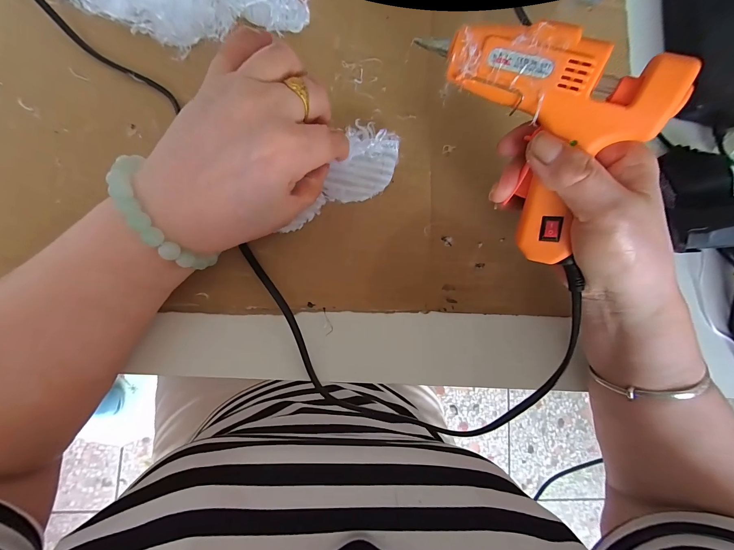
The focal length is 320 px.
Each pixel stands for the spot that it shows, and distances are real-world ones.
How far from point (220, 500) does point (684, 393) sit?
0.898ft

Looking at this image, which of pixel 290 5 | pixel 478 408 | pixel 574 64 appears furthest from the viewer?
pixel 478 408

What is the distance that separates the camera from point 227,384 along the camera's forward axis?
45.7 centimetres

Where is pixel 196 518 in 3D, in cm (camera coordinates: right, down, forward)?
(-7.5, 10.6, 13.9)

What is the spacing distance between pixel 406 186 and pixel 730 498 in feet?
0.949

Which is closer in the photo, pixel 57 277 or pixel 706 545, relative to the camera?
pixel 57 277

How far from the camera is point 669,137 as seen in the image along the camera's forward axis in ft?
0.980

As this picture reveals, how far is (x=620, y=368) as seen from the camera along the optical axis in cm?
21.0

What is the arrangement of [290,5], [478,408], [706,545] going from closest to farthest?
1. [706,545]
2. [290,5]
3. [478,408]

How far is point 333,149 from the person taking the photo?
0.614ft

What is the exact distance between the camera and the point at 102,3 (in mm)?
211

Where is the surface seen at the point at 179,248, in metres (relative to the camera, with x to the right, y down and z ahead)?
(-0.098, -0.014, 0.166)

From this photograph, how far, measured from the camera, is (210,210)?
16.1cm

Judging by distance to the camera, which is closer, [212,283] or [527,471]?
[212,283]

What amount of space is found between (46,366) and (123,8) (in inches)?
8.99

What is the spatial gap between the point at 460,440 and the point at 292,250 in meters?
1.013

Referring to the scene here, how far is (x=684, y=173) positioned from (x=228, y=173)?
1.204 feet

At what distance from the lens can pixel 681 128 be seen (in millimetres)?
296

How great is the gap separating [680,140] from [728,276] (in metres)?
0.133

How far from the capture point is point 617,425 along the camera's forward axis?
0.231 m

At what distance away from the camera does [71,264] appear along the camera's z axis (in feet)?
0.533

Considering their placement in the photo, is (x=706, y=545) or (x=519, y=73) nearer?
(x=519, y=73)

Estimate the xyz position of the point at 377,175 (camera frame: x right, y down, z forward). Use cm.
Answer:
(0.8, -7.6, 24.1)
